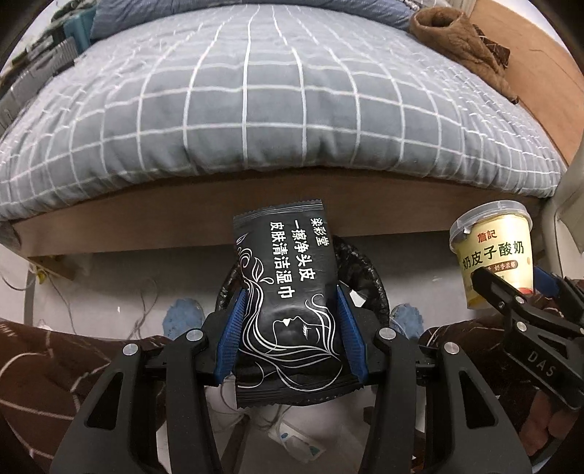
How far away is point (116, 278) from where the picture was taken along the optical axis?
56.0cm

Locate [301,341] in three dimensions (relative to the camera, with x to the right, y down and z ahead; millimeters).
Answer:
(5, 45, 93)

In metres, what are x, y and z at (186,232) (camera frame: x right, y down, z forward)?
(-0.157, -0.011, 0.317)

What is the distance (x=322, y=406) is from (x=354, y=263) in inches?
16.50

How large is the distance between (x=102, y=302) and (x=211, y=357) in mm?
763

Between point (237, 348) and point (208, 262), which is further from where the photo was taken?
point (208, 262)

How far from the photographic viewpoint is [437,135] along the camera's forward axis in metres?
0.179

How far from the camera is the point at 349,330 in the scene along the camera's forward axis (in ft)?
0.279

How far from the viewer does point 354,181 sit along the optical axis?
248mm

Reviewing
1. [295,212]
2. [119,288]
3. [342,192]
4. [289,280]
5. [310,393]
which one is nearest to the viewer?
[310,393]

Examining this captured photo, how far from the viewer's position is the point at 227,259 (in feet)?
2.032

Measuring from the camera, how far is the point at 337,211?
0.311 meters

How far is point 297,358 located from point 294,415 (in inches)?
21.75

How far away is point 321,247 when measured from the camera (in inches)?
4.88

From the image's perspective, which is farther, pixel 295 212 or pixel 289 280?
pixel 295 212

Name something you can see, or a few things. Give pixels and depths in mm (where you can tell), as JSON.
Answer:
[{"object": "black wet-wipe packet", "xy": [288, 302], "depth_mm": 102}, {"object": "grey checked cover", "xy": [256, 102], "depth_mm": 156}, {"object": "brown garment", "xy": [460, 44]}, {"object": "black-lined trash bin", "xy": [359, 269], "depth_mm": 366}]

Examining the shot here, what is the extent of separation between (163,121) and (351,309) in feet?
0.633

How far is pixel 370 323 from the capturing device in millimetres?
82
